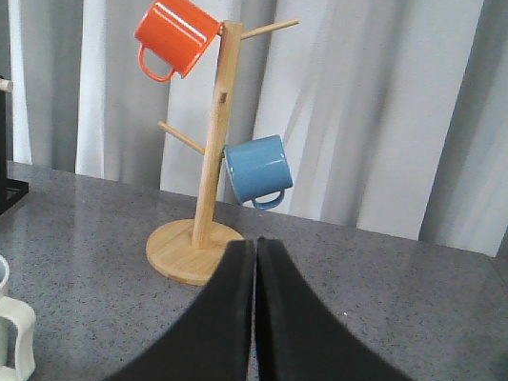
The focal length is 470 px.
How far should the jaws open to grab the cup at column 257, row 166? Answer in a sentence.
=> The breadth of the cup at column 257, row 166 is about 2.7 in.
Range to the cup at column 257, row 166? Answer in a sentence.
=> Seen from the camera, the cup at column 257, row 166 lies at a depth of 21.0 in.
